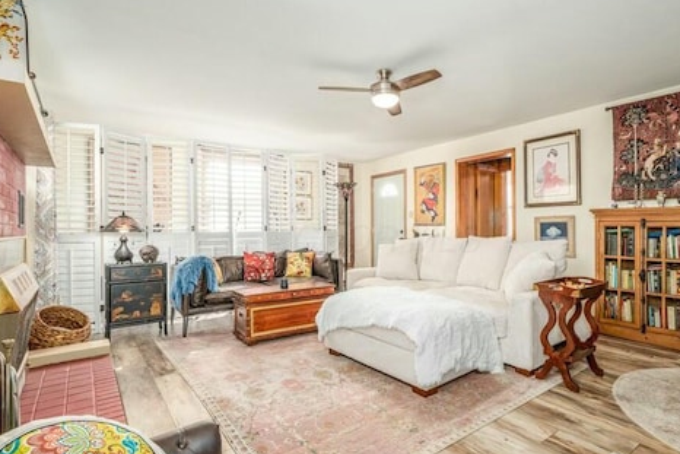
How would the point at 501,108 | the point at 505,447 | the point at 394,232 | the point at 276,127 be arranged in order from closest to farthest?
the point at 505,447 < the point at 501,108 < the point at 276,127 < the point at 394,232

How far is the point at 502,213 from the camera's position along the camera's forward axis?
600 centimetres

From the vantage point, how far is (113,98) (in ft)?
13.8

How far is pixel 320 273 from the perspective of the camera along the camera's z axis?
533cm

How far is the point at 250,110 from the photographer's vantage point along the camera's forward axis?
14.7 ft

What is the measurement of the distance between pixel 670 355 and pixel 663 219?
1.25 meters

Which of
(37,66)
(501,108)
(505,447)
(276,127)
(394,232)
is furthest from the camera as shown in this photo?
(394,232)

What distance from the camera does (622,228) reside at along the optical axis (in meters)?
3.59

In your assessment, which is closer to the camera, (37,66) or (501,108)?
(37,66)

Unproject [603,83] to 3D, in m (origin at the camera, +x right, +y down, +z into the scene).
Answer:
(2.51, -1.36, 3.37)

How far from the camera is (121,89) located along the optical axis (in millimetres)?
3936

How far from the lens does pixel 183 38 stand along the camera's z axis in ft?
9.45

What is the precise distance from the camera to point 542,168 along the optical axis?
454 centimetres

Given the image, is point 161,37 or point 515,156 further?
point 515,156

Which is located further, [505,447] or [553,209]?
[553,209]

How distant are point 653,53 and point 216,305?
15.9 feet

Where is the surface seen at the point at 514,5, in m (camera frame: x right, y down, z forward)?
(1.07, -1.35, 2.24)

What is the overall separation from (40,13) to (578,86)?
4.22 metres

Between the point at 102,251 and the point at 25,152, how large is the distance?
8.49ft

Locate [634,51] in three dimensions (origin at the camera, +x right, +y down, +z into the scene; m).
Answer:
(2.29, -1.36, 2.73)

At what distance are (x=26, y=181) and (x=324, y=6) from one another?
3.13m

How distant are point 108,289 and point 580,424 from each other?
15.1ft

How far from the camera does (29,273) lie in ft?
8.52
